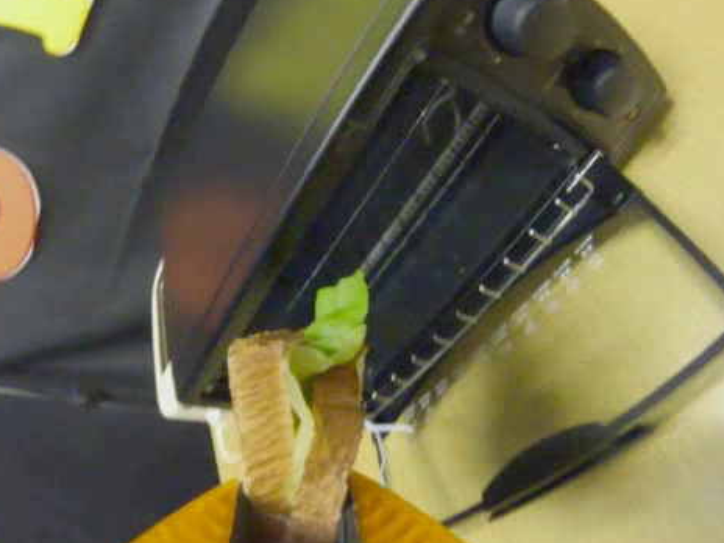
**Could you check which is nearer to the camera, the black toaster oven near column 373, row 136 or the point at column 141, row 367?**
Looks like the black toaster oven near column 373, row 136.

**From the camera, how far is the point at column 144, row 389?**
Roughly 94.1 cm from the viewpoint.

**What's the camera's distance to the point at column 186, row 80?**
59.3 cm, roughly.

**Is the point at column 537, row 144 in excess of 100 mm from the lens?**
Yes.

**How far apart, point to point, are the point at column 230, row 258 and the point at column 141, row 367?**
approx 76.4 cm

